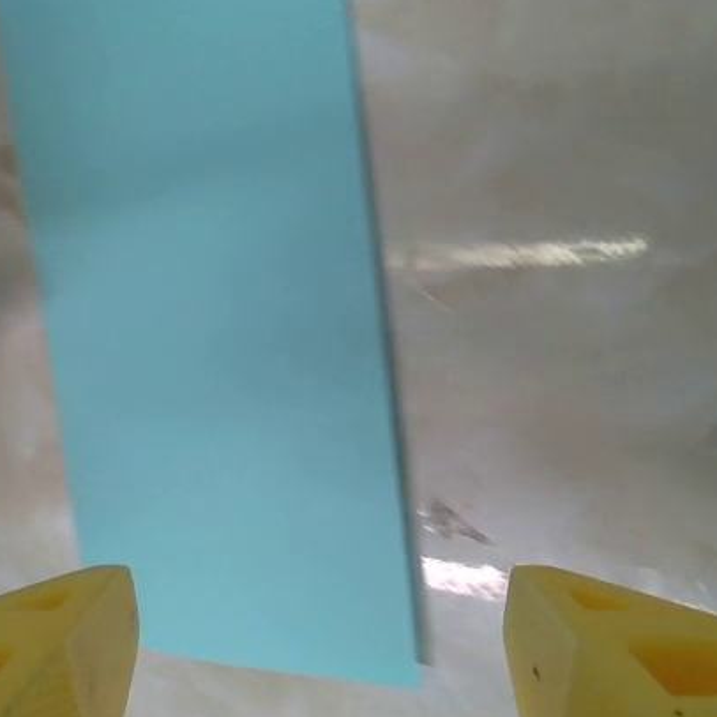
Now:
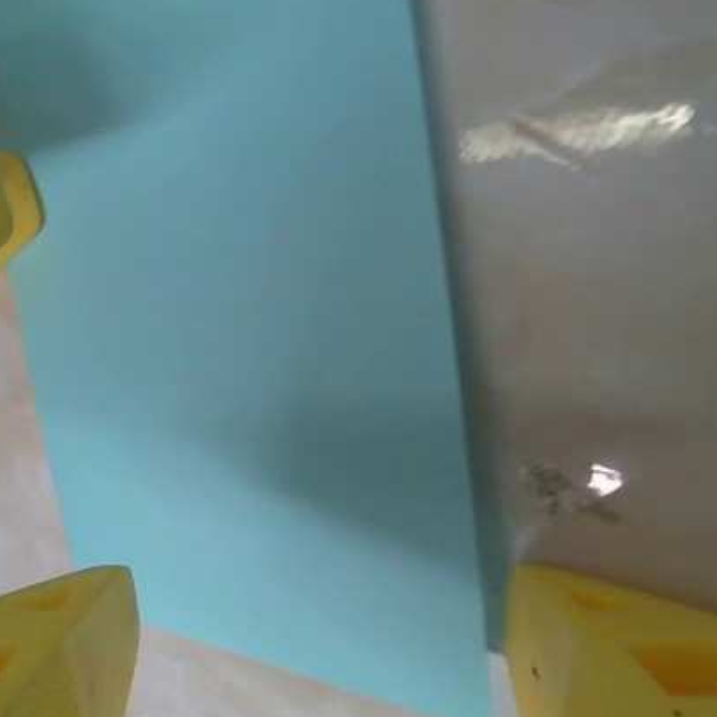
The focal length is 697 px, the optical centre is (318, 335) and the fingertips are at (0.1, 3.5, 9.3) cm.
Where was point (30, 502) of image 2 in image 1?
[45, 548]
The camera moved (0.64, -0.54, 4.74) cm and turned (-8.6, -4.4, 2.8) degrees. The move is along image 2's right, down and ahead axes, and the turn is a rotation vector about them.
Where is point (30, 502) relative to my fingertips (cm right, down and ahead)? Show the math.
Match in image 1: (45, 548)
Lens distortion: small
Without the rotation = (45, 548) rotated by (8.6, 4.4, -2.8) degrees = (121, 445)
Disparity in x = 121 − 30 = 91 px
Pixels from centre = 121 − 318 = -197 px
Depth = (focal length × move right − pixels from centre × move ahead) / disparity = (697 × 0.64 − (-197) × 4.74) / 91 = (446.08 − (-933.78)) / 91 = 1379.86 / 91 = 15.2 cm
Right of the camera = (x − centre x) × depth / focal length = (30 − 318) × 15.2 / 697 = -6.3 cm
Down from the camera = (y − centre y) × depth / focal length = (502 − 335) × 15.2 / 697 = 3.6 cm
From the fingertips = (right, down, depth) − fingertips = (-6.3, 3.6, 15.2) − (0.1, 3.5, 9.3) = (-6.4, 0.1, 5.9) cm
If I closed now, would that point be between the fingertips? no
